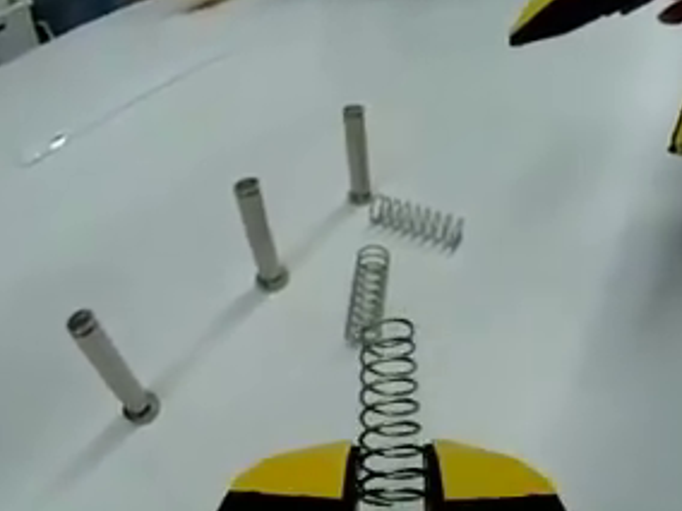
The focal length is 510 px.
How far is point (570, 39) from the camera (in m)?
0.54
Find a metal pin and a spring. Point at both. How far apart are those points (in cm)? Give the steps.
Metal pin: pixel (138, 404), depth ≈ 17.6 cm
Spring: pixel (404, 219), depth ≈ 27.7 cm
Gap in the image plane ≈ 13.1 cm
Depth gap = 27.7 − 17.6 = 10.1 cm
Distance = √(gap in the image plane² + depth gap²) = √(13.1² + 10.1²) = 16.5 cm
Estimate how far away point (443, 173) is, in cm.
32.1
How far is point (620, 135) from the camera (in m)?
0.35
